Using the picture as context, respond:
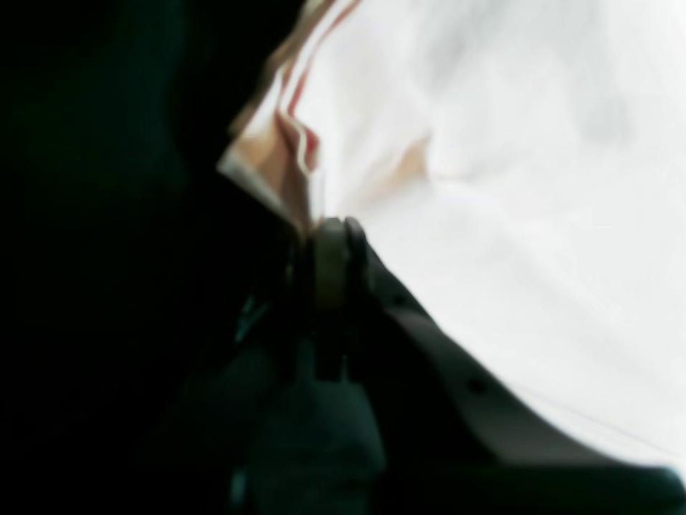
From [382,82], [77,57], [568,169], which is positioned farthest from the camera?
[568,169]

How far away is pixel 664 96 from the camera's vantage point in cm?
21.1

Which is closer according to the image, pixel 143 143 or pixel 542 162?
pixel 143 143

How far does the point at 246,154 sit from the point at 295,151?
14mm

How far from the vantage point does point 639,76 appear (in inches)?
8.02

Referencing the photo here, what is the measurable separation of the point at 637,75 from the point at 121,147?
239 millimetres

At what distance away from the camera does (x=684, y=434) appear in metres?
0.217

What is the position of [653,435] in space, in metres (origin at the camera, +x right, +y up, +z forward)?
(0.160, -0.092, 0.208)

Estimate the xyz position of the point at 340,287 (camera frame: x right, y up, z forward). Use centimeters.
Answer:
(-0.1, -0.8, 10.2)

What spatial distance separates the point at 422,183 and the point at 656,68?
16.2 centimetres

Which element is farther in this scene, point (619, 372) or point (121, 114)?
point (619, 372)

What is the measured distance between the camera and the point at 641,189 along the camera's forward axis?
20.5cm

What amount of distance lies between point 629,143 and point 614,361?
0.108 metres

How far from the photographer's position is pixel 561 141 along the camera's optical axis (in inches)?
7.20

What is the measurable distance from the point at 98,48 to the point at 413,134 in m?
0.101

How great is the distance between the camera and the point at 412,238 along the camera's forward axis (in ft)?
0.481

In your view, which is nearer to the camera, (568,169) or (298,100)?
(298,100)

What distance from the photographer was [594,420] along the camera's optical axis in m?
0.192

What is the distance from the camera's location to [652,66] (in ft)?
0.680

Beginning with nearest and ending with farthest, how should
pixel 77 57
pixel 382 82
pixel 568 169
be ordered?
pixel 77 57
pixel 382 82
pixel 568 169

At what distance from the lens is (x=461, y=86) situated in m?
0.157

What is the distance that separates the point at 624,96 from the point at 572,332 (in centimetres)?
12.0

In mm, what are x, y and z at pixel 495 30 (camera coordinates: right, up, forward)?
(62, 93, 163)
